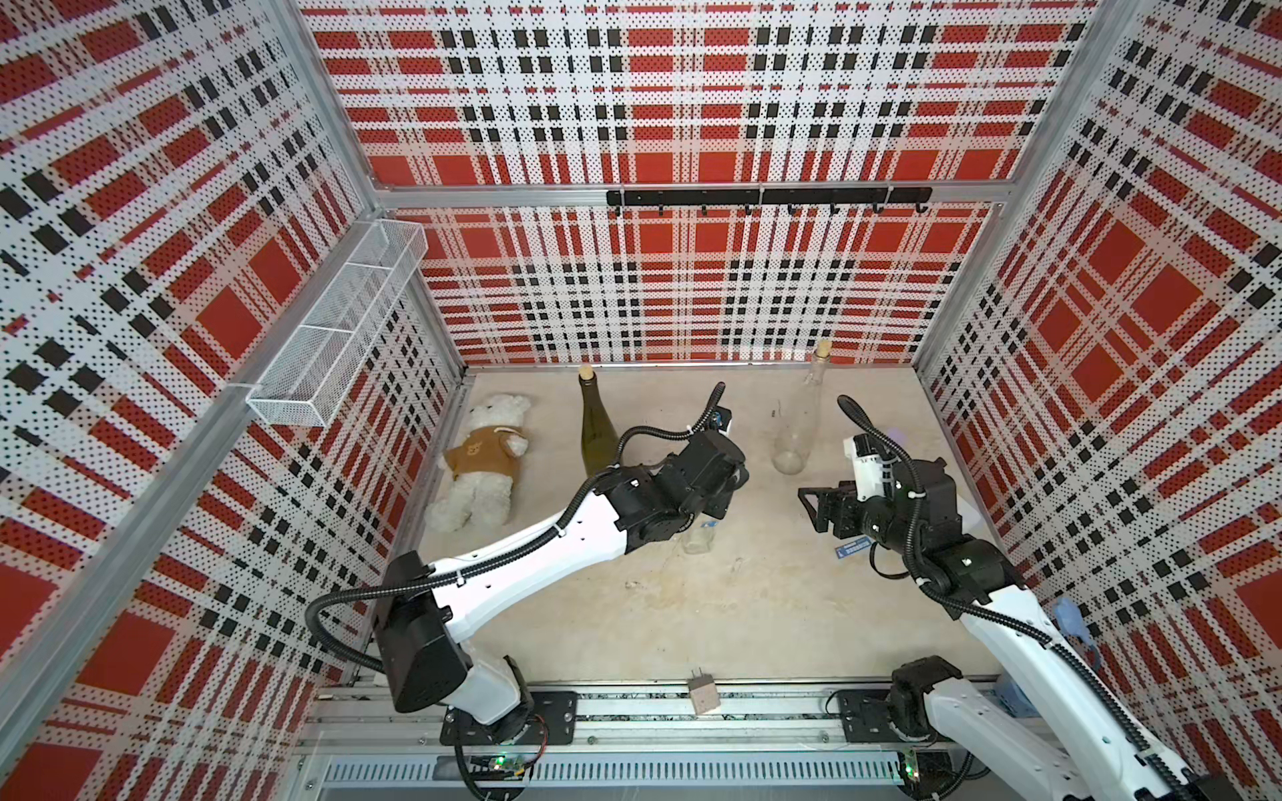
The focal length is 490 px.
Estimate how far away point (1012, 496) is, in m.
0.956
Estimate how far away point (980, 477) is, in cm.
106.0
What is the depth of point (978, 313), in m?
1.055
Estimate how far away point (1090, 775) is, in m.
0.426
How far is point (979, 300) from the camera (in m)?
1.054
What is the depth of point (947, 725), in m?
0.606
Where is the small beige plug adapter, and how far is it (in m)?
(704, 695), 0.753 m
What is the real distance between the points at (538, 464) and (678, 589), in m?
0.412
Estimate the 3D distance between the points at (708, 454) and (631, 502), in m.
0.098
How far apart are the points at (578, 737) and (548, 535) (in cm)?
46.9
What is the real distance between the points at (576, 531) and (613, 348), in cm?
83.8
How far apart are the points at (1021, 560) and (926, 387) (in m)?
0.466
